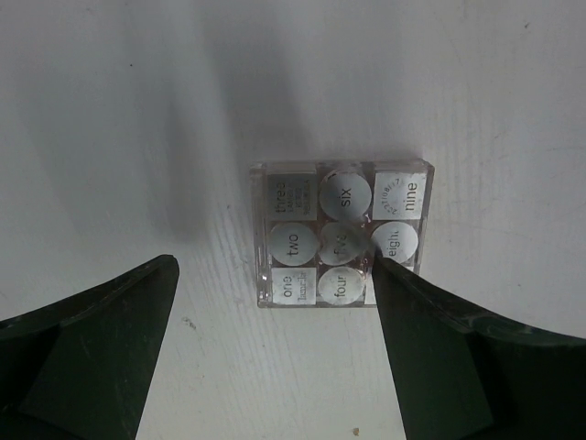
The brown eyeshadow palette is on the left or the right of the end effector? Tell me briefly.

Easy: right.

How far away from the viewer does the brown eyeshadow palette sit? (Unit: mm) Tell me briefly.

About 142 mm from the camera.

